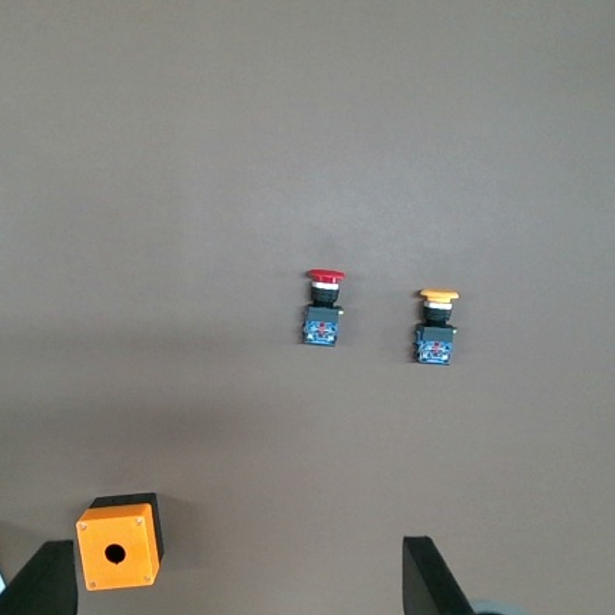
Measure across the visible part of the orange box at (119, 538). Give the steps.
Actual size ≈ 9.7 cm
Edge pixels: (115, 496), (125, 587)
Size in pixels = √((125 − 115)² + (587 − 496)²) = 92 px
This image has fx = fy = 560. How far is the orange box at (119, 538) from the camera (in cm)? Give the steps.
Depth = focal length × actual size / size in pixels = 560 × 9.7 / 92 = 59.0 cm
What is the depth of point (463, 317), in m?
0.600
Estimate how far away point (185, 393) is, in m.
0.613
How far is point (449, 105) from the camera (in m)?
0.569
